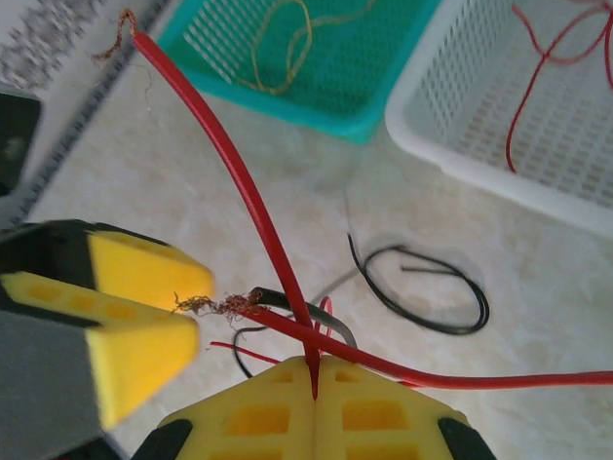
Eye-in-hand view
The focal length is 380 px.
nearer item, point x=239, y=18 vs point x=525, y=332: point x=525, y=332
point x=252, y=163 depth from viewpoint: 45 cm
camera-to-point x=344, y=195 distance: 40 cm
